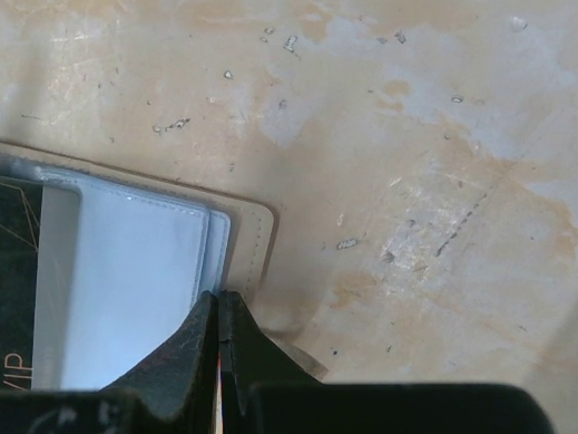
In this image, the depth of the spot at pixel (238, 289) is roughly 15.1 centimetres.
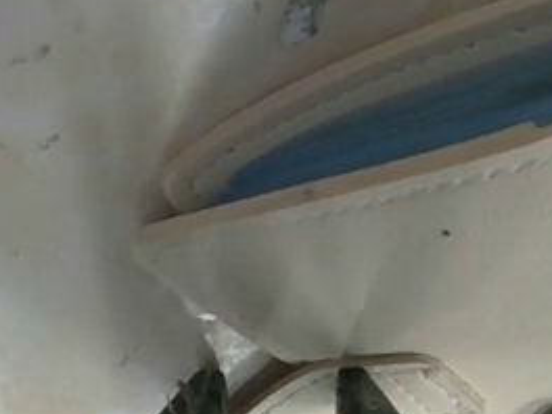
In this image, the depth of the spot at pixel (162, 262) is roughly 12.6 centimetres.
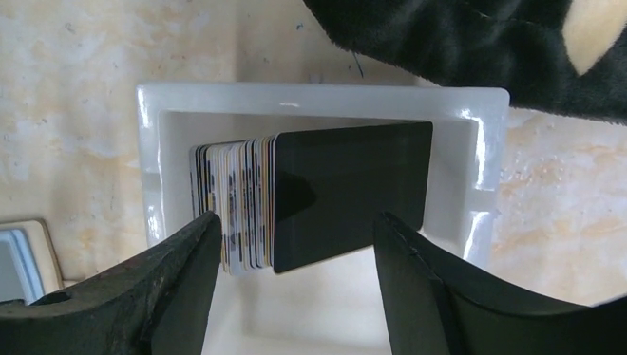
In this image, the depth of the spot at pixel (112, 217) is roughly 23.9 centimetres.
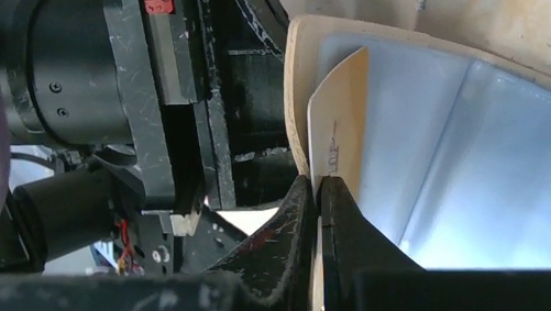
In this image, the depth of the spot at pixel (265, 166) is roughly 18.0 centimetres.
